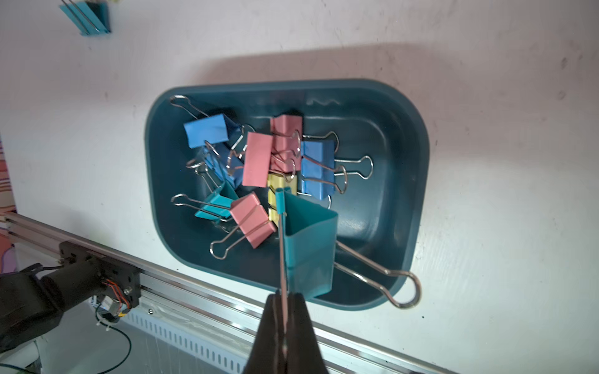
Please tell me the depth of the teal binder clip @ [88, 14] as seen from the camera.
26.5 cm.
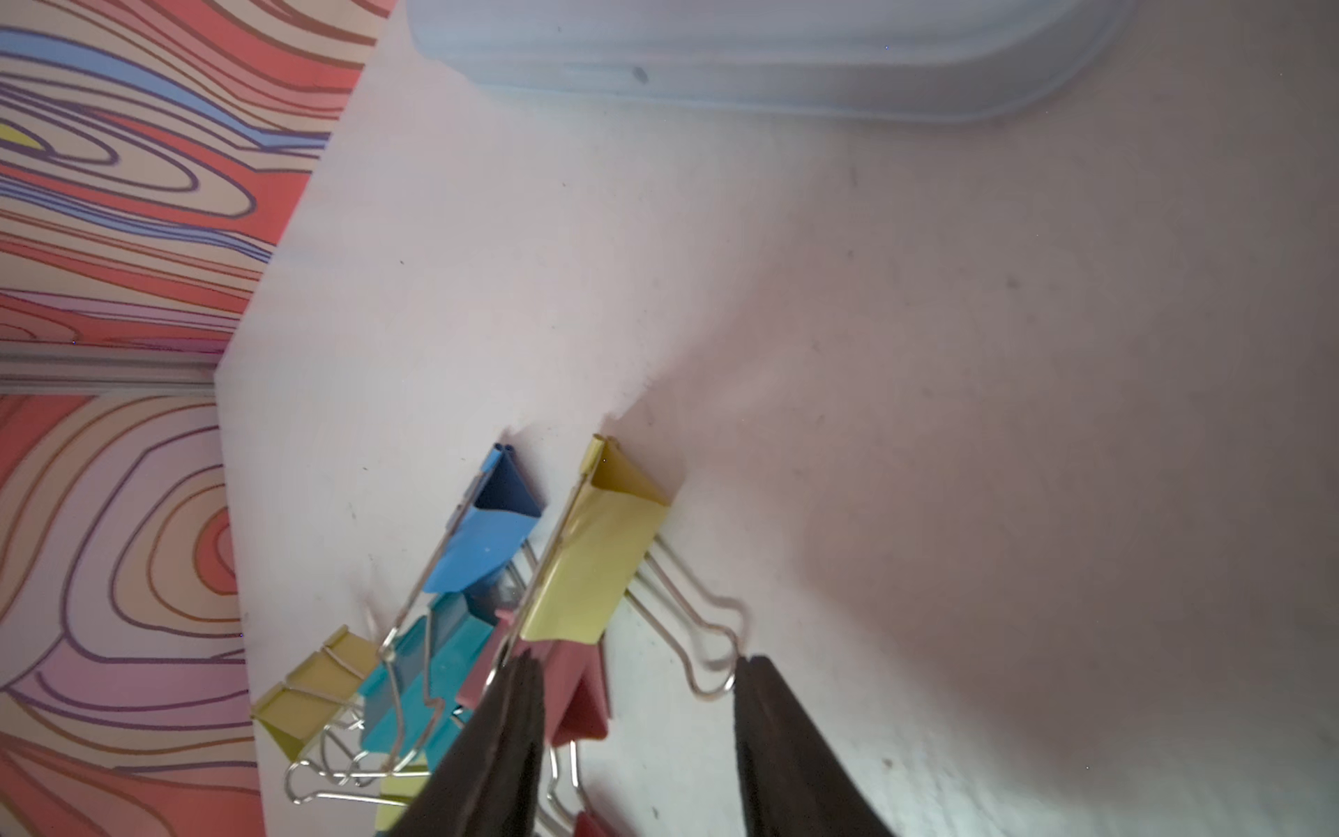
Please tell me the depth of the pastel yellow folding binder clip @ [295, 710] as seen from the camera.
21.9 cm.
